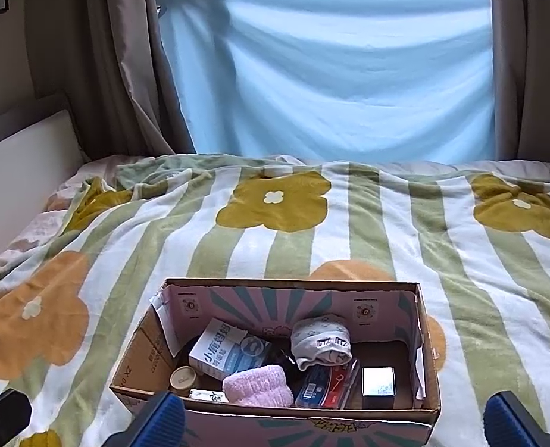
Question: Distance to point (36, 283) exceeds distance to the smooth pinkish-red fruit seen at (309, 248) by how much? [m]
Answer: I can't spot any smooth pinkish-red fruit.

Question: Point to a striped floral blanket, then give the depth in m.
Answer: (540, 303), 0.418m

Question: How distant is point (158, 362) from the pink rolled cloth seen at (257, 390)? [m]
Answer: They're about 0.142m apart.

Question: What is the depth value of the white rolled sock? [m]
Answer: About 0.371m.

Question: What is the distance between the small blue box seen at (379, 381) and point (309, 18), measured point to point? [m]
Answer: About 1.088m, straight-line.

Question: I need to know: is point (169, 279) over 0.33m from the camera?
Answer: Yes

